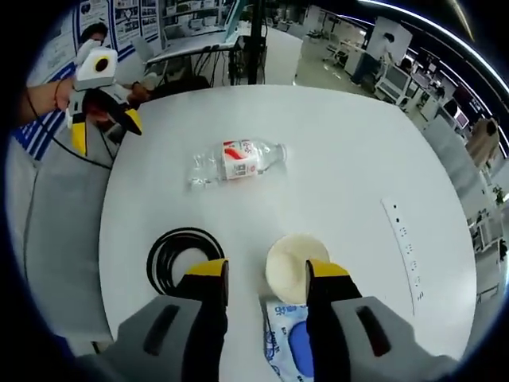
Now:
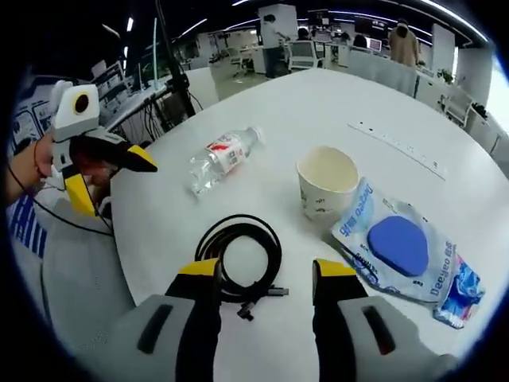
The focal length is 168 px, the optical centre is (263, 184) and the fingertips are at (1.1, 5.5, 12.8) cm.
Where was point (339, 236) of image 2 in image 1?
[271, 313]
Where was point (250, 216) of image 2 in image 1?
[214, 240]
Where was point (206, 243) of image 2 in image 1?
[166, 238]
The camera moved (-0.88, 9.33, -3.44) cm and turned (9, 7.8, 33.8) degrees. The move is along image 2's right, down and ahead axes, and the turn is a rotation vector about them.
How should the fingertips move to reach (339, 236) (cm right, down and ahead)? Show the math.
Match in image 1: (271, 313)
Lens distortion: too large to triangulate
Estimated depth: about 18.2 cm
Right of the camera: about 9.3 cm
Down from the camera: about 6.3 cm
Offset = (right, down, depth) - fingertips = (9.3, 6.3, 18.2) - (1.1, 5.5, 12.8) = (8.2, 0.8, 5.4) cm
Between the fingers? no
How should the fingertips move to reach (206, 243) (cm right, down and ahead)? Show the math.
Match in image 1: (166, 238)
Lens distortion: too large to triangulate
Estimated depth: about 20.8 cm
Right of the camera: about -7.7 cm
Down from the camera: about 8.0 cm
Offset = (right, down, depth) - fingertips = (-7.7, 8.0, 20.8) - (1.1, 5.5, 12.8) = (-8.8, 2.5, 8.0) cm
Between the fingers? no
